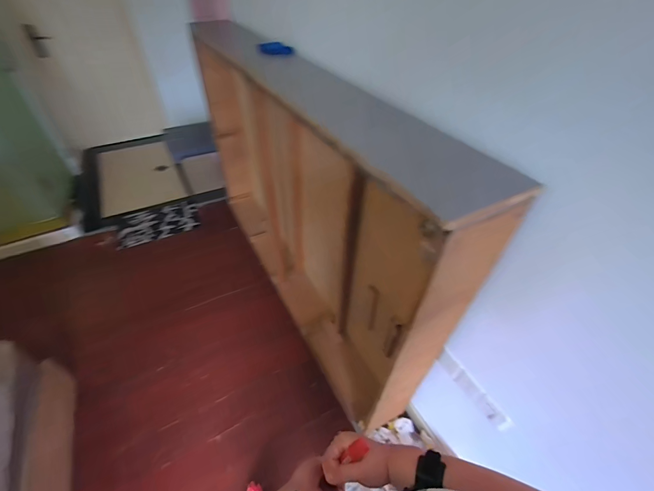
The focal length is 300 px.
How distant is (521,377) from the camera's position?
2.613ft

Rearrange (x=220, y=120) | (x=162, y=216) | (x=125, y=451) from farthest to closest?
(x=162, y=216)
(x=220, y=120)
(x=125, y=451)

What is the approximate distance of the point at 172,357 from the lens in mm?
1652

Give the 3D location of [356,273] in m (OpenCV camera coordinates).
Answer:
(0.124, 0.123, 1.296)

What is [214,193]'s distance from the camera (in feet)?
8.252

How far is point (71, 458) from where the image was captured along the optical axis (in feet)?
3.841

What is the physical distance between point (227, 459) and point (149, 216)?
1878 millimetres

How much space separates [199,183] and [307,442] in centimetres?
202.4

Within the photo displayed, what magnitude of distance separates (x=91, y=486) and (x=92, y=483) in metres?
0.010

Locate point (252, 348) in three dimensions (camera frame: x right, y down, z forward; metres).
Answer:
(-0.466, 0.641, 1.847)

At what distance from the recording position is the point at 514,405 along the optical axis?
848 millimetres

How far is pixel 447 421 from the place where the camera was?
1.136 meters

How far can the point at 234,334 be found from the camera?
185.7 centimetres

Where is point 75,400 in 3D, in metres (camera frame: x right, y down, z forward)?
(-1.129, 0.697, 1.305)

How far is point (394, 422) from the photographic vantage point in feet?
4.513

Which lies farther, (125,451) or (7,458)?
(125,451)

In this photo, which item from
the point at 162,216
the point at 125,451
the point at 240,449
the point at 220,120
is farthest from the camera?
the point at 162,216

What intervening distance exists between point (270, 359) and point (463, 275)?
1420 mm

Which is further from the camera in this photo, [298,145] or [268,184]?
[268,184]

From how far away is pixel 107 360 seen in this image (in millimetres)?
1470

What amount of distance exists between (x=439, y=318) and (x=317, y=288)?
1.012 m

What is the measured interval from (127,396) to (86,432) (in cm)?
20.2

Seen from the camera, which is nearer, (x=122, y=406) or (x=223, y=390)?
(x=122, y=406)
